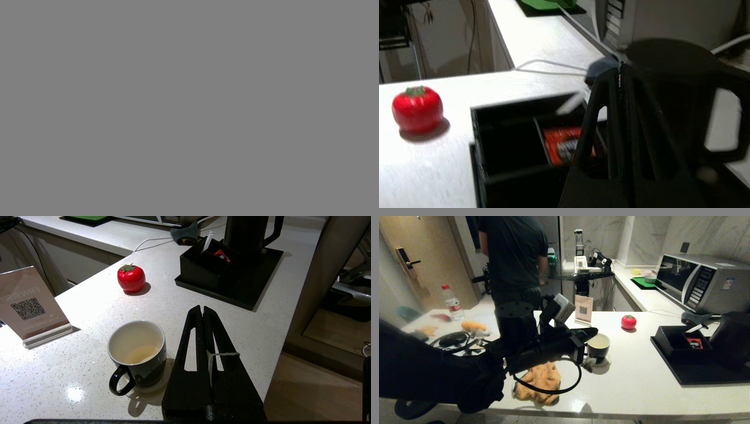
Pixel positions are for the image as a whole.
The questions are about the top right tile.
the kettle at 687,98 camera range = 329 mm.
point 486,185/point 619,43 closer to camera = Point 486,185.
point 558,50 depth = 814 mm.
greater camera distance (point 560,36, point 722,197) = Point 560,36.
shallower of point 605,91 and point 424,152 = Point 605,91.
